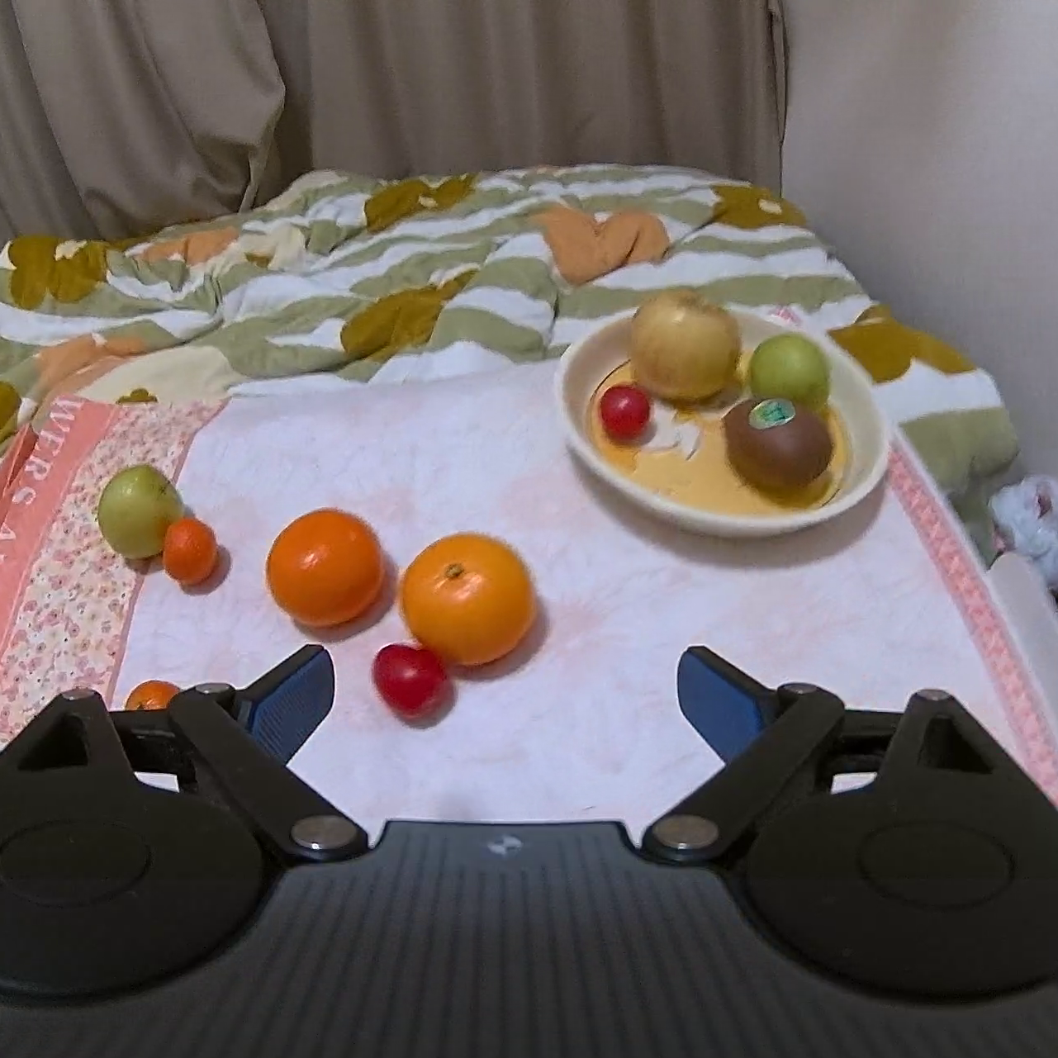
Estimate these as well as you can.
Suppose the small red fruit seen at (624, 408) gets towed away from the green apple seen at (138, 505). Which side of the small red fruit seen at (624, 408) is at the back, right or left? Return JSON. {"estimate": "left"}
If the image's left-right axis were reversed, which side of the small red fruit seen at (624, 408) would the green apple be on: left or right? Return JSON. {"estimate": "right"}
